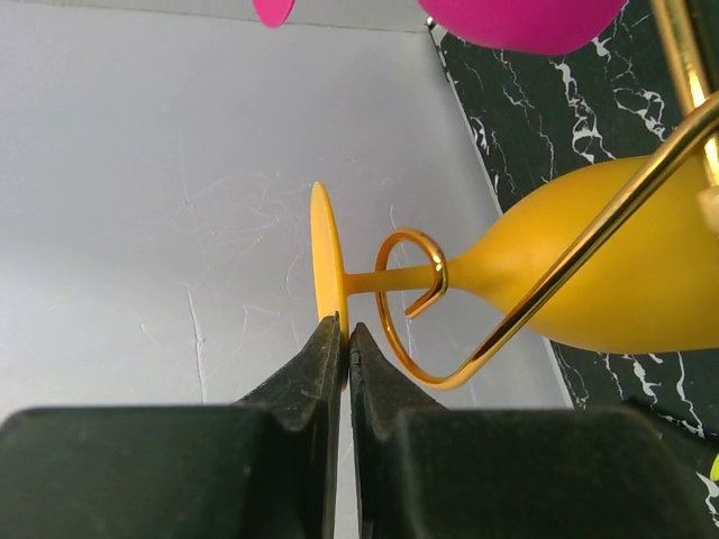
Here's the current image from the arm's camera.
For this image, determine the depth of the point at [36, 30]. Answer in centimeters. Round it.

36 centimeters.

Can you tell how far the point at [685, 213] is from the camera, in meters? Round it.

0.13 meters.

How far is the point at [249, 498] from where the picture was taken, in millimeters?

35 millimeters.

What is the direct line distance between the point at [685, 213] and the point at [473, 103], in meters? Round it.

0.38 meters.

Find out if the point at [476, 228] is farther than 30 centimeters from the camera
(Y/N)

Y.

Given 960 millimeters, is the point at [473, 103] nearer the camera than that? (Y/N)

Y.

